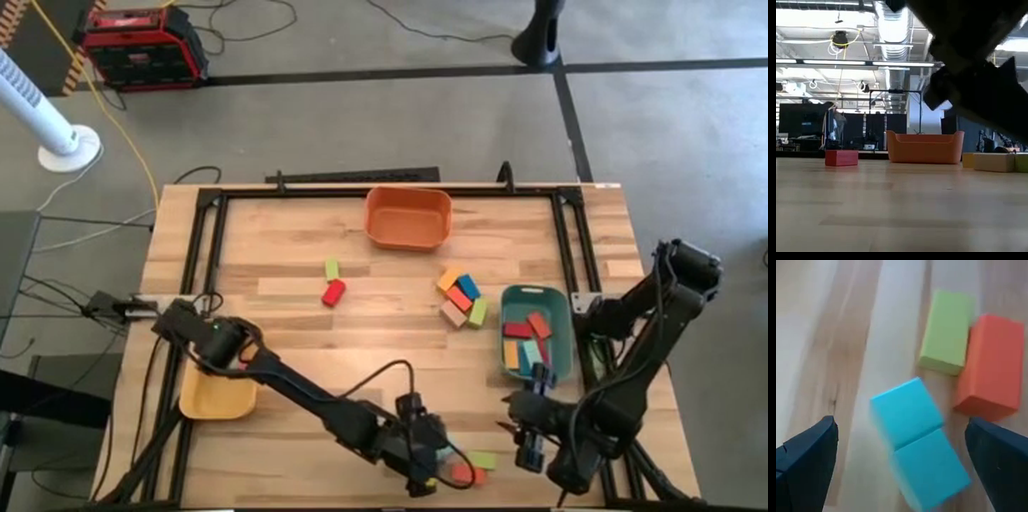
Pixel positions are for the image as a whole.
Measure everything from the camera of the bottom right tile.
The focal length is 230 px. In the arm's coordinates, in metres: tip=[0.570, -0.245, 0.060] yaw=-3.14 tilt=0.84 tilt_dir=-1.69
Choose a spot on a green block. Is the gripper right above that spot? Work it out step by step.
Green block: at (947, 330)
Spot straight below the gripper: (897, 432)
Offset right in the image ≈ 0.040 m
Offset up in the image ≈ 0.078 m
Image right, in the arm's axes = (cos(yaw), sin(yaw)) = (cos(-3.14), sin(-3.14)) = (-1.000, -0.002)
Image up, in the arm's axes = (-sin(yaw), cos(yaw)) = (0.002, -1.000)
Move = offset right · image right + offset up · image up = 0.040 · (-1.000, -0.002) + 0.078 · (0.002, -1.000) = (-0.040, -0.078) m
Target = tip + move = (0.570, -0.245) + (-0.040, -0.078) = (0.530, -0.323) m
Distance to move = √((-0.040)² + (-0.078)²) = 0.088 m
Lined up (within 0.02 m)? 0.088 ≥ 0.02, so no
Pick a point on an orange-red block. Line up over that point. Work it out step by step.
Orange-red block: at (991, 365)
Spot straight below the gripper: (897, 432)
Offset right in the image ≈ 0.059 m
Offset up in the image ≈ 0.043 m
Image right, in the arm's axes = (cos(yaw), sin(yaw)) = (cos(-3.14), sin(-3.14)) = (-1.000, -0.002)
Image up, in the arm's axes = (-sin(yaw), cos(yaw)) = (0.002, -1.000)
Move = offset right · image right + offset up · image up = 0.059 · (-1.000, -0.002) + 0.043 · (0.002, -1.000) = (-0.059, -0.043) m
Target = tip + move = (0.570, -0.245) + (-0.059, -0.043) = (0.511, -0.288) m
Distance to move = √((-0.059)² + (-0.043)²) = 0.073 m
Lined up to begin with (within 0.02 m)? 0.073 ≥ 0.02, so no
